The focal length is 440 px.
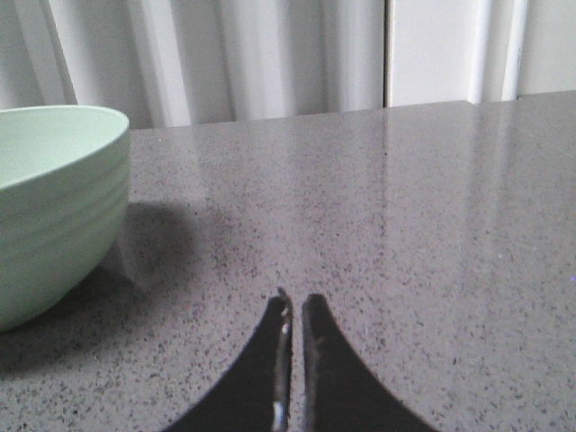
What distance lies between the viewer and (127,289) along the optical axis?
0.922ft

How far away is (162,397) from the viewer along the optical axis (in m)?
0.20

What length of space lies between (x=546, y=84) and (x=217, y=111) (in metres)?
0.49

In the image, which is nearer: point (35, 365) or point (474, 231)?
point (35, 365)

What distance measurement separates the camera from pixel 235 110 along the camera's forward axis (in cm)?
69.3

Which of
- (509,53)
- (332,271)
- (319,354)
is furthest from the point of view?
(509,53)

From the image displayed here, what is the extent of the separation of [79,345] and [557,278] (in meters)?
0.27

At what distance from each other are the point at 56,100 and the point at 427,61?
1.807 ft

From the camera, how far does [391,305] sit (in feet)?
0.81

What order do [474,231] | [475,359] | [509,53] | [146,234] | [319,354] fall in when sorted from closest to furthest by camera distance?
[319,354] → [475,359] → [474,231] → [146,234] → [509,53]

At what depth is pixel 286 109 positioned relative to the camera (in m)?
0.67

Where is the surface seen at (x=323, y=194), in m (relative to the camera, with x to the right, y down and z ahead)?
(0.028, -0.010, 0.390)

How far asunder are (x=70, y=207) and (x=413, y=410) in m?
0.18

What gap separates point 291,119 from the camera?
0.64 m

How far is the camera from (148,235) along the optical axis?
1.135 ft

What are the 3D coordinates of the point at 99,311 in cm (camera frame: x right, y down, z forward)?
(-11.3, 6.2, 26.2)

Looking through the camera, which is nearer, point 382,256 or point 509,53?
point 382,256

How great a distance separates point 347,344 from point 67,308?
23.5 cm

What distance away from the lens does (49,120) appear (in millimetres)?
331

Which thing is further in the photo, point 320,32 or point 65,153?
point 320,32

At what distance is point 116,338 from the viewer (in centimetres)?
23.9

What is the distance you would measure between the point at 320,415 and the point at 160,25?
25.21 inches

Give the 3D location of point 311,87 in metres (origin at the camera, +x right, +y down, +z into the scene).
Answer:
(0.031, -0.180, 0.669)
